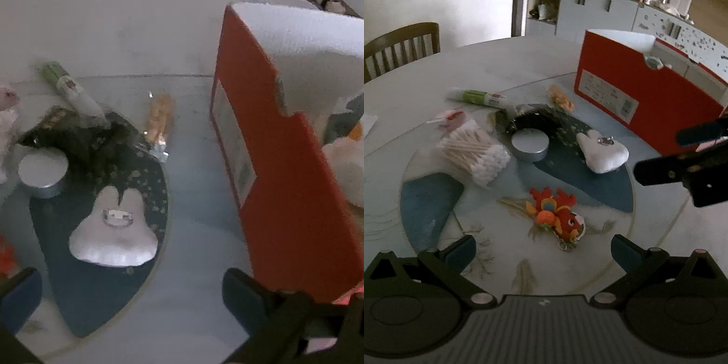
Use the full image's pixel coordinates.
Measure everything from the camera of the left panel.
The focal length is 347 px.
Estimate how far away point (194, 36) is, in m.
0.388
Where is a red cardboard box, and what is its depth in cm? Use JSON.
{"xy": [286, 172], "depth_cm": 16.4}
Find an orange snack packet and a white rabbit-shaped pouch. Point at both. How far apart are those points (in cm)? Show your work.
Orange snack packet: at (160, 119), depth ≈ 27.9 cm
White rabbit-shaped pouch: at (113, 233), depth ≈ 20.8 cm
Gap across the image ≈ 9.1 cm
Depth gap = 27.9 - 20.8 = 7.1 cm
Total distance = √(gap across the image² + depth gap²) = √(9.1² + 7.1²) = 11.5 cm
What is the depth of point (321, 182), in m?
0.131
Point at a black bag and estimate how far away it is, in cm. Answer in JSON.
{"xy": [81, 139], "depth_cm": 24.9}
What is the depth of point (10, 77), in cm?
34.3
